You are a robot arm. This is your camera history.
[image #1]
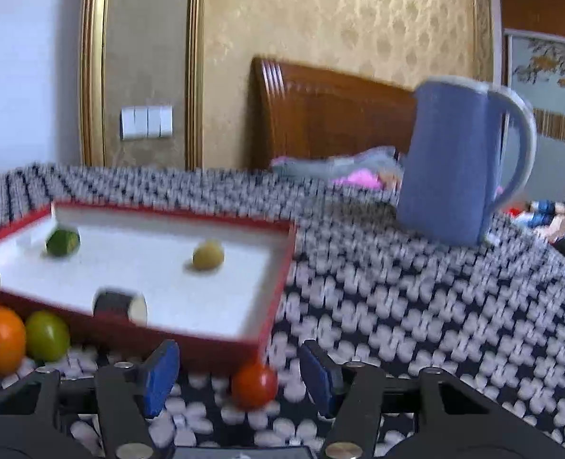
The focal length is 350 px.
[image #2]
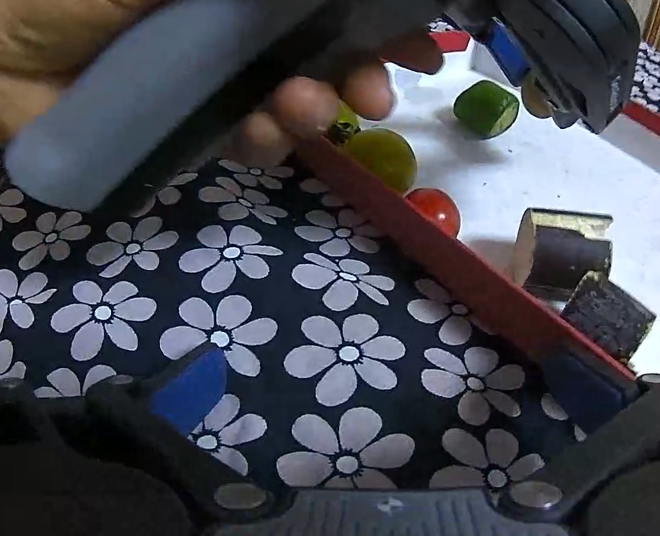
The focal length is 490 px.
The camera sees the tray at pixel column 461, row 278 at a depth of 17.7 cm.
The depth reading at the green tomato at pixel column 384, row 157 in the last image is 21.7 cm.
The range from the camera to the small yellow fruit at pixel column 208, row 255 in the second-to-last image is 31.4 cm.
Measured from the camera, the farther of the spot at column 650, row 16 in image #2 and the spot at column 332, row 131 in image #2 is the spot at column 650, row 16 in image #2.
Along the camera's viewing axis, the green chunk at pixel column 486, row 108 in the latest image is 26.9 cm out.
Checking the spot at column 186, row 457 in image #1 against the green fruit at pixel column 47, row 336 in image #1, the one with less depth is the spot at column 186, row 457 in image #1.
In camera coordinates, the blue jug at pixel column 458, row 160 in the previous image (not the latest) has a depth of 43.7 cm.
